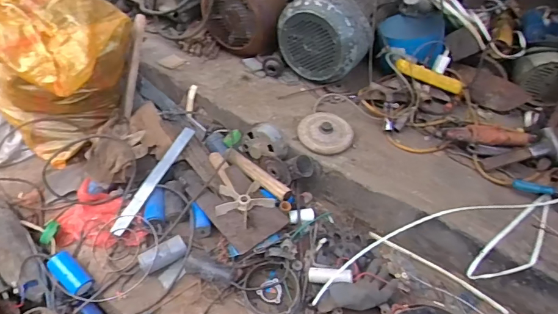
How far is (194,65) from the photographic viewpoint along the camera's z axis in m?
1.32

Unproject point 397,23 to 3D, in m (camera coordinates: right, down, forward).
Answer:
(0.402, -0.454, 1.395)

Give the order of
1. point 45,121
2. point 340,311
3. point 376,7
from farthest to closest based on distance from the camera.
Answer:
1. point 376,7
2. point 45,121
3. point 340,311

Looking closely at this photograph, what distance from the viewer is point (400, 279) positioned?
92.6 cm

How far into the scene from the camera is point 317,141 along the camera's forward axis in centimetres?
107.8

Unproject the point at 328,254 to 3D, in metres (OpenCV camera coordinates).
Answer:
(0.121, 0.241, 1.012)

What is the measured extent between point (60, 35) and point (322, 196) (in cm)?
73.7

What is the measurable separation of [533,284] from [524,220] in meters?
0.13

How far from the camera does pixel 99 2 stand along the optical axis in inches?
40.04

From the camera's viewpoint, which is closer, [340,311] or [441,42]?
[340,311]

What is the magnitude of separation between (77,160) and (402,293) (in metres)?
0.92

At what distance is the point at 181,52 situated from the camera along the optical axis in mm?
1354

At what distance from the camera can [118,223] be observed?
99.1 cm

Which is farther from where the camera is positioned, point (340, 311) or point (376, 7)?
point (376, 7)

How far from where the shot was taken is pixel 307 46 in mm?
1193

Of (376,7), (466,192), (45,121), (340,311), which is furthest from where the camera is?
(376,7)

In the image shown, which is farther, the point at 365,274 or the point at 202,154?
the point at 202,154

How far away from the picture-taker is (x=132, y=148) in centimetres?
102.0

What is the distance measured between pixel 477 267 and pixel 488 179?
22.2 centimetres

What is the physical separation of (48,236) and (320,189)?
0.68 meters

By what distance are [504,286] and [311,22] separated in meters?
0.80

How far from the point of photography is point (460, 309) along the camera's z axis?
3.000 feet

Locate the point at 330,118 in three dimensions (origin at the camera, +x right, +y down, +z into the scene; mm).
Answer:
(142, -107, 1126)
